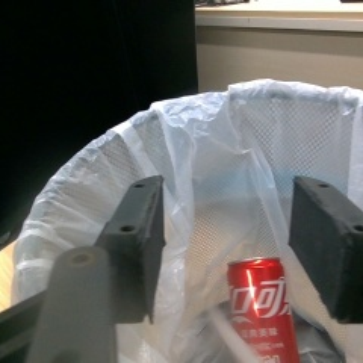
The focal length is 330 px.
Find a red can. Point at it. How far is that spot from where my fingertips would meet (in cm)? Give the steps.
Where the fingertips would meet: pixel (225, 200), depth ≈ 11.2 cm
Red can: pixel (262, 309), depth ≈ 30.0 cm
Ahead = object depth - fingertip depth = 30.0 - 11.2 = 18.8 cm
Right of the fingertips ≈ 4.9 cm
Down from the fingertips ≈ 11.1 cm
Distance = √(ahead² + right² + down²) = √(18.8² + 4.9² + 11.1²) = 22.4 cm
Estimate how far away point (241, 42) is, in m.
1.561
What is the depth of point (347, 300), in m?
0.077
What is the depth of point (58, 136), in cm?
109.4
